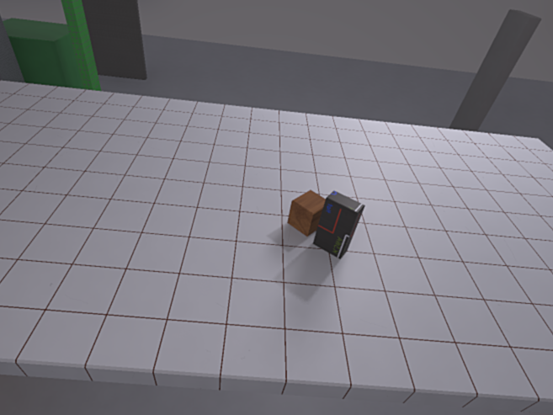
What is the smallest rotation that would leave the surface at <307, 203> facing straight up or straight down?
1 deg.
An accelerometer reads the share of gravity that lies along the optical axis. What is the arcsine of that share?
38 deg.
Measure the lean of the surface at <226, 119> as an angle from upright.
90 deg.
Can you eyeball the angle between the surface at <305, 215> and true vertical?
1 deg.
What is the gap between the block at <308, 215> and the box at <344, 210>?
9 mm.
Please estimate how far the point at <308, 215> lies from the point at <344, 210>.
56 mm.
